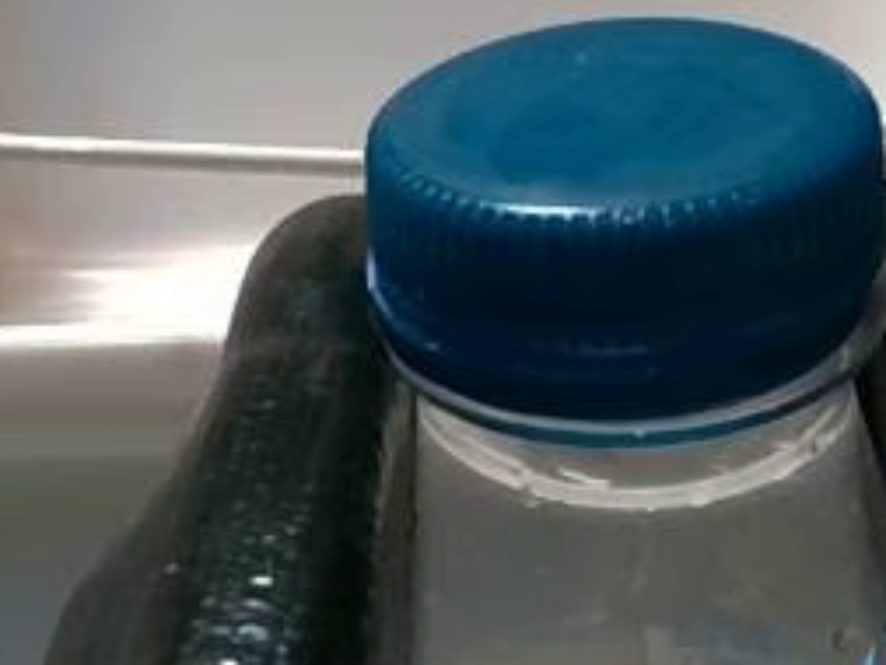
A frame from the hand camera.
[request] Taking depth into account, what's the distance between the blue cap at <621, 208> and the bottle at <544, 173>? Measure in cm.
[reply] It comes to 0.5 centimetres.
